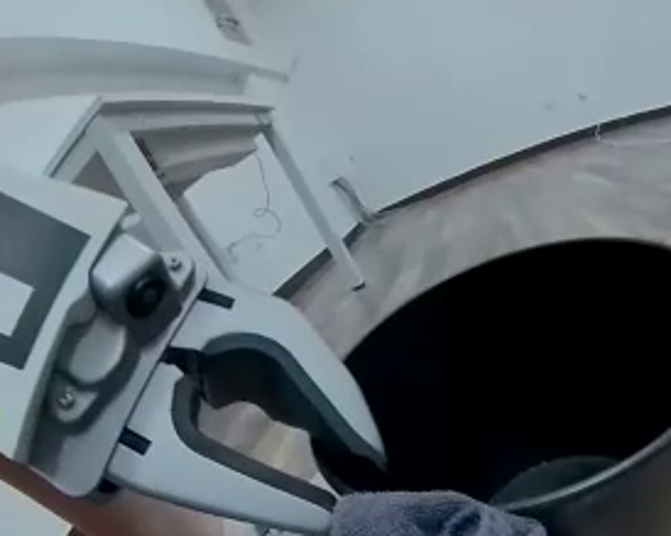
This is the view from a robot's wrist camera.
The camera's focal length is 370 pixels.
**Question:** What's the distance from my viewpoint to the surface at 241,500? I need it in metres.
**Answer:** 0.127 metres

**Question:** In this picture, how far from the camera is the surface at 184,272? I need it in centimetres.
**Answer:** 16.2 centimetres

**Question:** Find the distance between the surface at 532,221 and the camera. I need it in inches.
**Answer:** 48.2 inches

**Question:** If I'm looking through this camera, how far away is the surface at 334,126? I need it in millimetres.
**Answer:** 3289 millimetres

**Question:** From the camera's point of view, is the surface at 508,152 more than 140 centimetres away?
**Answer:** yes

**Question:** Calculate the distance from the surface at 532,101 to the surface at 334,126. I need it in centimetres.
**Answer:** 160.4 centimetres

